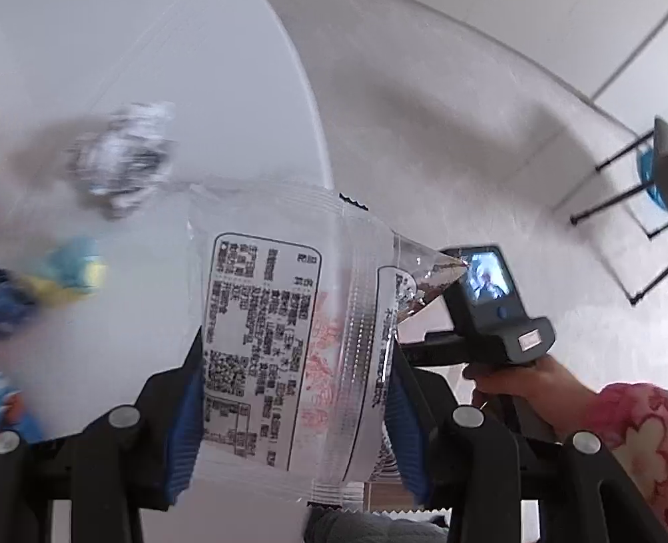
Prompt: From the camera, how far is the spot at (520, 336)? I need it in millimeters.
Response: 289 mm

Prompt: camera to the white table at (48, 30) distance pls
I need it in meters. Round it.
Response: 0.26 m

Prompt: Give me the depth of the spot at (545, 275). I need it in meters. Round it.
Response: 1.29 m

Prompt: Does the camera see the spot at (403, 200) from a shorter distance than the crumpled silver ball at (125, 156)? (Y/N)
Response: N

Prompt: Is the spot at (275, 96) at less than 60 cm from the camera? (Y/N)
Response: Y

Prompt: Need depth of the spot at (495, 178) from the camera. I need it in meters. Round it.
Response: 1.36 m

